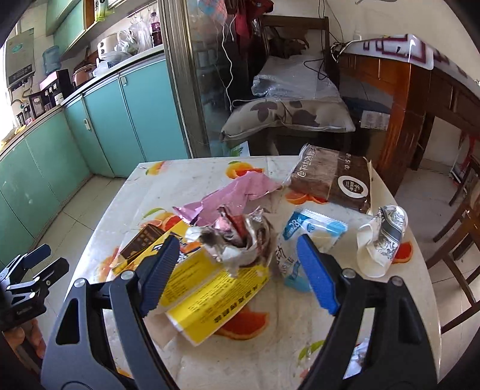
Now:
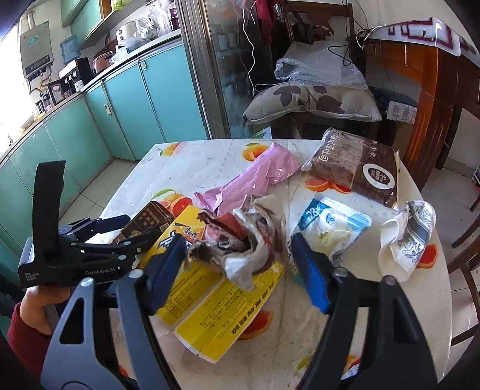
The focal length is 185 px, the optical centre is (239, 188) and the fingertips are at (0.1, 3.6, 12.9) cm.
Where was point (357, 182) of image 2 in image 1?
[333, 194]
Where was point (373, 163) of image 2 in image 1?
[347, 175]
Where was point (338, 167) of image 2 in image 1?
[316, 181]
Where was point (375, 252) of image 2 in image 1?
[353, 253]
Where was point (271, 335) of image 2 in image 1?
[271, 332]
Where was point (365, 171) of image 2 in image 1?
[340, 183]
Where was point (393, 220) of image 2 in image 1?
[367, 225]
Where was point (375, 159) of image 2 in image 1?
[349, 171]
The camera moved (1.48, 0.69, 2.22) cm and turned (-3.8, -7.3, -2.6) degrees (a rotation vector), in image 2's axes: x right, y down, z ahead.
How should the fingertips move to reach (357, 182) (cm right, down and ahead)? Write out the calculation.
Match in image 1: (333, 194)
Lens distortion: too large to triangulate
Estimated depth ≈ 20.5 cm
Right of the camera ≈ 15.3 cm
Down from the camera ≈ -0.7 cm
Offset = (right, down, depth) − fingertips = (15.3, -0.7, 20.5) − (0.1, 3.6, 12.9) = (15.2, -4.3, 7.6) cm
Is that point where the fingertips would close? no
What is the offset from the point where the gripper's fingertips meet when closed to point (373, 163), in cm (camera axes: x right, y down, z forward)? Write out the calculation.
Match in image 1: (347, 175)
Lens distortion: too large to triangulate
Estimated depth ≈ 21.2 cm
Right of the camera ≈ 19.3 cm
Down from the camera ≈ -3.5 cm
Offset = (right, down, depth) − fingertips = (19.3, -3.5, 21.2) − (0.1, 3.6, 12.9) = (19.2, -7.1, 8.3) cm
Is that point where the fingertips would close? no
